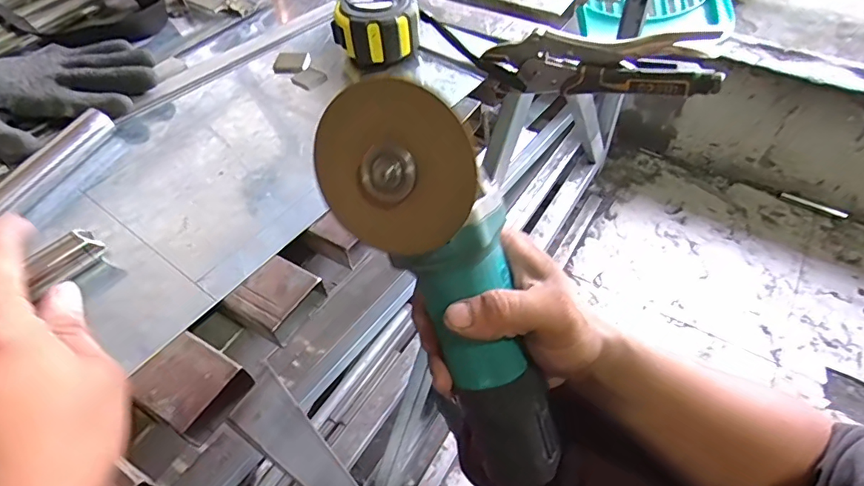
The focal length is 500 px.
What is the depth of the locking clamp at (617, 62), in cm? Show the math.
Opposite edges: (482, 68), (720, 72)
Physical size ~ 21.1 cm
Size in pixels = sqrt((720 - 482)**2 + (72 - 68)**2) = 238 px
Distance = focal length * physical size / size in pixels = 500 * 21.1 / 238 = 44.3 cm
